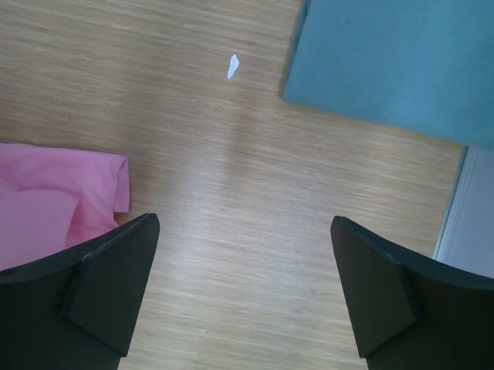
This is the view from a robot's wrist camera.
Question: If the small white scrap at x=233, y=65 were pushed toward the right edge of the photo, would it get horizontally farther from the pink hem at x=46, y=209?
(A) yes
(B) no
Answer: (A) yes

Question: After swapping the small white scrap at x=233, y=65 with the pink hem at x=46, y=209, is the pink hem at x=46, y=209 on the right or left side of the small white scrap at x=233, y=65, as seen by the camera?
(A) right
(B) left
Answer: (A) right

